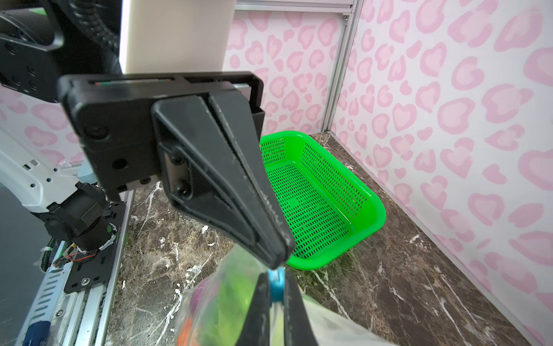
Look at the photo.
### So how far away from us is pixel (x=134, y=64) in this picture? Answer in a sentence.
Seen from the camera, pixel (x=134, y=64) lies at a depth of 9.1 cm.

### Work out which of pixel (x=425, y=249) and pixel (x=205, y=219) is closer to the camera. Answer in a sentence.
Of pixel (x=425, y=249) and pixel (x=205, y=219), the shallower in depth is pixel (x=205, y=219).

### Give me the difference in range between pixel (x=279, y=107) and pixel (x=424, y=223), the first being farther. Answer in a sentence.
Measured from the camera, pixel (x=279, y=107) sits behind pixel (x=424, y=223) by 22.5 cm.

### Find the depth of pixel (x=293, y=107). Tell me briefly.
The camera depth at pixel (x=293, y=107) is 77.3 cm.

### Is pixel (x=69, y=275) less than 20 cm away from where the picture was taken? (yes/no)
no

